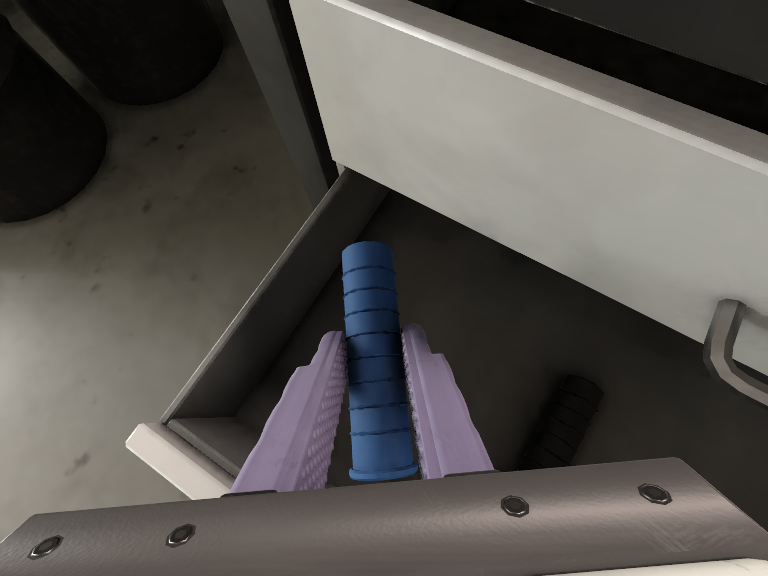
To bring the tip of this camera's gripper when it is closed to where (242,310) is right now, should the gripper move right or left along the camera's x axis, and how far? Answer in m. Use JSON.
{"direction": "left", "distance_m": 0.091}

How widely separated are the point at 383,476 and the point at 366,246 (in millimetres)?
115

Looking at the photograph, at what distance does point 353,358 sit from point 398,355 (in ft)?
0.076

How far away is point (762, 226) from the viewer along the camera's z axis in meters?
0.131

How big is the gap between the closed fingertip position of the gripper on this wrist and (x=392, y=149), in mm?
113

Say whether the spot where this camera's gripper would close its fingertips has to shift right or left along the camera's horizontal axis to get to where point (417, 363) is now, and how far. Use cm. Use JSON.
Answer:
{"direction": "right", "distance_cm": 1.9}

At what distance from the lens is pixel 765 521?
0.279 metres

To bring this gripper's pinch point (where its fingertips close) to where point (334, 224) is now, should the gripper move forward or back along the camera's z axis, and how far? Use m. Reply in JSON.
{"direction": "forward", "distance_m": 0.098}

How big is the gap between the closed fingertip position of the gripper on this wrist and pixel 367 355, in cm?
2.0

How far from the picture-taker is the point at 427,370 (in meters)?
0.142

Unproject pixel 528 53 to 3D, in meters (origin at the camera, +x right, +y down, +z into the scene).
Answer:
(0.052, -0.085, 0.133)

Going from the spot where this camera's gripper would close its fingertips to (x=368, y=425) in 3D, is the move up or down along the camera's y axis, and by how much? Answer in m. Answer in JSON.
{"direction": "down", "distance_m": 0.032}

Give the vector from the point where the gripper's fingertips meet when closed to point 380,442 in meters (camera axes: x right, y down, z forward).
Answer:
(0.004, 0.039, -0.033)

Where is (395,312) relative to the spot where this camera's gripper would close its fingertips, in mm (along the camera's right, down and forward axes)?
(11, -20, -6)

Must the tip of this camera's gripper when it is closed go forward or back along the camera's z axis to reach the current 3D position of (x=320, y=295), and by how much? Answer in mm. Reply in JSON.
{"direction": "forward", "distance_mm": 147}

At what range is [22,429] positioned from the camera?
2.977 ft

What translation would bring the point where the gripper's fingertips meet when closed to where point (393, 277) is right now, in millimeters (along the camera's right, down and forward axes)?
(11, -39, 3)

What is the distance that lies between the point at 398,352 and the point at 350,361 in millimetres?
25

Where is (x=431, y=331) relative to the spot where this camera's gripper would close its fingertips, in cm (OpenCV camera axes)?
(4.8, 0.6, 13.1)

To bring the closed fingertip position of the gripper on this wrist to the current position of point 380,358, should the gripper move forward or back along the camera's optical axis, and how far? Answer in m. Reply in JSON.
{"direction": "back", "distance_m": 0.020}
